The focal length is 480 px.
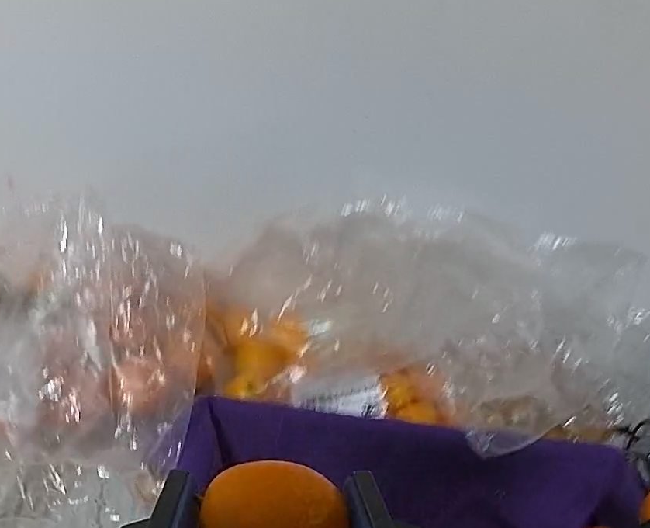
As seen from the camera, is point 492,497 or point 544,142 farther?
point 544,142

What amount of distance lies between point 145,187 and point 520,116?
25.8 cm

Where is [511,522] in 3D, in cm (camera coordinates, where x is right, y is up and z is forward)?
(12.7, -15.9, 26.0)

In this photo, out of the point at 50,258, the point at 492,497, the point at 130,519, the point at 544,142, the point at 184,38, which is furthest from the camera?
the point at 544,142

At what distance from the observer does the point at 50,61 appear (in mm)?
243

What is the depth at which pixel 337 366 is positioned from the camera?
28.9cm

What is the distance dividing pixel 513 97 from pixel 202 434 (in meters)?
0.29

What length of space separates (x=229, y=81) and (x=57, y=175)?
0.13 metres

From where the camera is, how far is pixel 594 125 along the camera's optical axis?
30.9cm

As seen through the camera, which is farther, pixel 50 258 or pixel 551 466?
pixel 551 466

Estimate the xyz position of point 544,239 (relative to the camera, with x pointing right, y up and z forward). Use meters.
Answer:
(0.148, 0.022, 0.299)

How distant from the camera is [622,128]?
312 millimetres

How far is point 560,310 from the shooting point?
0.33 meters

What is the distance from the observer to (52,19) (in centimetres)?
23.0

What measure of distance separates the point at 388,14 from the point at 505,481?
12.02 inches

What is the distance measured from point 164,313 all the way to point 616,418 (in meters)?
0.31

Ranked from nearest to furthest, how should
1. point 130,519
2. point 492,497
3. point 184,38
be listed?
point 130,519, point 184,38, point 492,497

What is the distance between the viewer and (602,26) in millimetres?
269

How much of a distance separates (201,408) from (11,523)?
12.3 centimetres

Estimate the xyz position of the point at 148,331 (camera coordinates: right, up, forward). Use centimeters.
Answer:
(-9.5, -3.5, 24.2)

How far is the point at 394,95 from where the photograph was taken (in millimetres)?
289

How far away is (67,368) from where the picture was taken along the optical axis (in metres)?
0.22

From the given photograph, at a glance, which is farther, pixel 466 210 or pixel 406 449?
pixel 466 210
